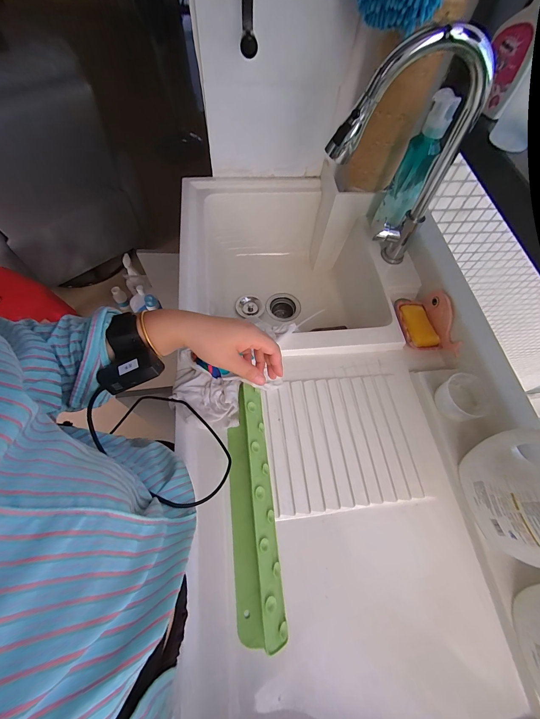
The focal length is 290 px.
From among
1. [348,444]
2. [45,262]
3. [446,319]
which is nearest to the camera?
[348,444]

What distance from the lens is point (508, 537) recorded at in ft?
1.377

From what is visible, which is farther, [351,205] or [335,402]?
[351,205]

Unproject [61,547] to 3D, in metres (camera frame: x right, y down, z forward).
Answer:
(-0.123, 0.111, 0.172)

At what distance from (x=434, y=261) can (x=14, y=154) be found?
53.90 inches

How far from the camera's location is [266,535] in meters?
0.436

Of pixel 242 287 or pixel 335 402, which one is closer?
pixel 335 402

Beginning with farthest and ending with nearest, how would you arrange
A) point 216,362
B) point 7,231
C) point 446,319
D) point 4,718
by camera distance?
point 7,231
point 446,319
point 216,362
point 4,718

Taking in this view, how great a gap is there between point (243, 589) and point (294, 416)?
27.6 centimetres

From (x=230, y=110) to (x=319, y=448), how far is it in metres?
0.807

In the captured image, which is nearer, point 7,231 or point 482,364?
point 482,364

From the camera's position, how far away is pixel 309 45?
0.616 meters

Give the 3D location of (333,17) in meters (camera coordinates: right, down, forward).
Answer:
(0.127, -0.677, 0.578)

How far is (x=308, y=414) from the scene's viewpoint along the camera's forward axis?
0.564 metres

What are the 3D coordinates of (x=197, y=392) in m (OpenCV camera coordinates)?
(-0.133, 0.060, 0.536)

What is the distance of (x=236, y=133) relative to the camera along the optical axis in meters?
0.744

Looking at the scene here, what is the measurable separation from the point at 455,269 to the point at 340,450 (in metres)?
0.466

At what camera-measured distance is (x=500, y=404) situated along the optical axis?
0.538 meters

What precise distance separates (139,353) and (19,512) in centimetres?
19.9

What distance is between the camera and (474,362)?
0.577m

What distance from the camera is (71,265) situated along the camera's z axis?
4.932ft

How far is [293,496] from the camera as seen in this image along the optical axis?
0.490 meters

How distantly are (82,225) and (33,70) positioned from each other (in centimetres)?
52.1
